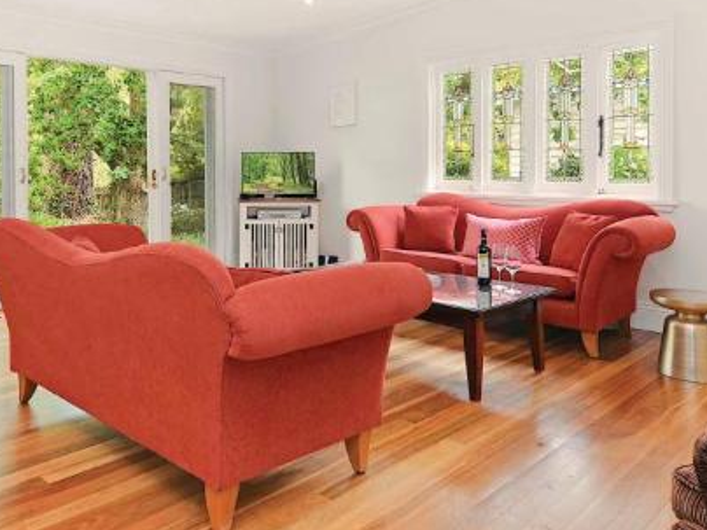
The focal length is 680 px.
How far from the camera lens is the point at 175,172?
243 inches

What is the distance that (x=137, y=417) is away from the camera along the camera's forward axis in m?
2.16

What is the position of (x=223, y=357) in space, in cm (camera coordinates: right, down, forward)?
(-37, 24, 182)

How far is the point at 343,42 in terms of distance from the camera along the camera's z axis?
623cm

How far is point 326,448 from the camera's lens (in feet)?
7.97

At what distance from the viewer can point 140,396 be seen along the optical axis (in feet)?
6.95

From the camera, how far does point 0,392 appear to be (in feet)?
9.98

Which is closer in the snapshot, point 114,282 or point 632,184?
point 114,282

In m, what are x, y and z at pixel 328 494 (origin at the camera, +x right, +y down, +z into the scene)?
(-0.11, 0.72, 2.27)

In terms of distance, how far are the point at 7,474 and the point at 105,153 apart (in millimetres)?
4072

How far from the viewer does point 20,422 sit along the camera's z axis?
271 centimetres

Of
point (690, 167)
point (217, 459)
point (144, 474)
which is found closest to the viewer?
point (217, 459)

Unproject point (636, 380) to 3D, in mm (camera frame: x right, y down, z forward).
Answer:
(1326, 530, 3592)

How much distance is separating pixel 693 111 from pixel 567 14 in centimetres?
109

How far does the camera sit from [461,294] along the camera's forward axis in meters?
3.57

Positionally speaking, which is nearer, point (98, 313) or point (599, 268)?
point (98, 313)

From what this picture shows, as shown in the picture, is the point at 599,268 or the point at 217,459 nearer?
the point at 217,459

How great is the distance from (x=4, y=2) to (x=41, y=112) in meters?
0.99

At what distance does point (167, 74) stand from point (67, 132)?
1.05 m

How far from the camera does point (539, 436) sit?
284 centimetres

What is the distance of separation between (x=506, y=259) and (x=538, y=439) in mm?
1932

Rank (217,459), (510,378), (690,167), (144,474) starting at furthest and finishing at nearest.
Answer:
(690,167), (510,378), (144,474), (217,459)

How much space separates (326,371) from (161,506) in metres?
0.66
